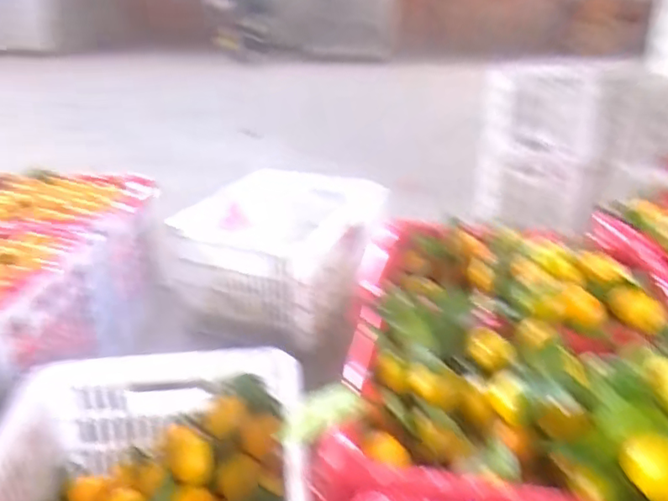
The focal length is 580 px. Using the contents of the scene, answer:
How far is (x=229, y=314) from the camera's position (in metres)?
1.408

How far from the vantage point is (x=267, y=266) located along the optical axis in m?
1.292

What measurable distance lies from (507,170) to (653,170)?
0.470m

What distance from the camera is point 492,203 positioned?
223.0cm

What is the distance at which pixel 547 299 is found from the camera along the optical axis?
0.842 m

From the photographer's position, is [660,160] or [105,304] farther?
[660,160]

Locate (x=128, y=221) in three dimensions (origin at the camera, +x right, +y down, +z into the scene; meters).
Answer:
(-0.482, -0.068, 1.351)

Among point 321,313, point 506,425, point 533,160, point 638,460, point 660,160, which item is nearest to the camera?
point 638,460

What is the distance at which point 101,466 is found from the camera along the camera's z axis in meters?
0.866

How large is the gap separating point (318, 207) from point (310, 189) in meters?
0.057

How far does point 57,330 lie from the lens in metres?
1.036

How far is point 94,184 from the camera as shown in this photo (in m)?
1.473

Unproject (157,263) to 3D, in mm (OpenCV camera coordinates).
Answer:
(-427, 32, 1397)

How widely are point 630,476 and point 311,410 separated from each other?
32.3cm

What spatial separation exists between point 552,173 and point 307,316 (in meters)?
1.165

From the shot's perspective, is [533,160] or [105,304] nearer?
[105,304]

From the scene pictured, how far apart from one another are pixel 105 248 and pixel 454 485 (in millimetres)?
844

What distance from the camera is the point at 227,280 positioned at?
1353 mm

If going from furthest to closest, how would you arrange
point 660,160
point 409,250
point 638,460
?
point 660,160
point 409,250
point 638,460

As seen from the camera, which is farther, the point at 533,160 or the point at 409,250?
the point at 533,160

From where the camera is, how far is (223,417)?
84.5cm

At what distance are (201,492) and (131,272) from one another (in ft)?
2.577

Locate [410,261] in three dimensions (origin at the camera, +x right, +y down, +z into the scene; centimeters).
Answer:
(15.7, 2.2, 118.5)
